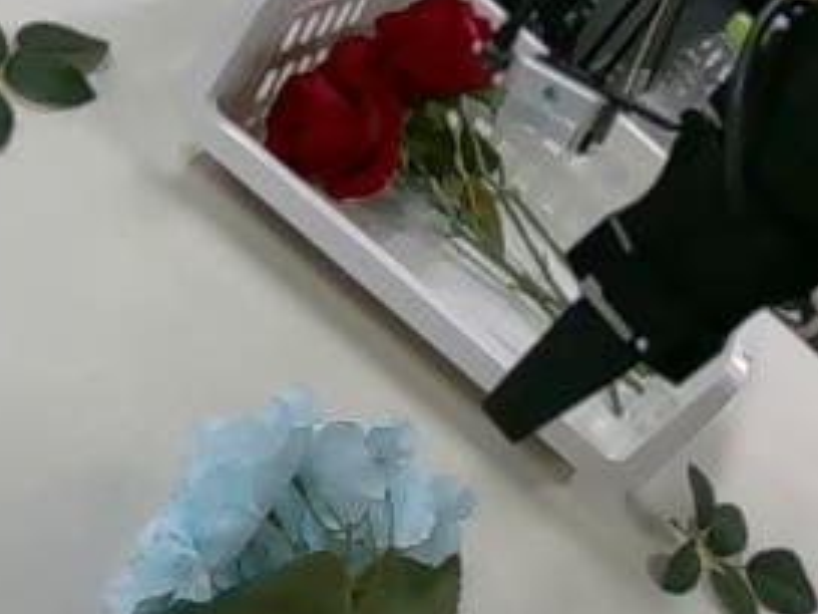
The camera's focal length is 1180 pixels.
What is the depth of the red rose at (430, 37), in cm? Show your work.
Real span ≈ 6.3 cm
Edge pixels: (415, 3), (456, 94)
Apparent span = √((456 − 415)² + (94 − 3)²) = 100 px
Distance from the camera = focal length × real span ÷ apparent span = 1180 × 6.3 ÷ 100 = 74.3 cm
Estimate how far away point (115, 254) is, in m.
0.62
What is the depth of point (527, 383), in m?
0.43
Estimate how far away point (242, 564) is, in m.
0.46
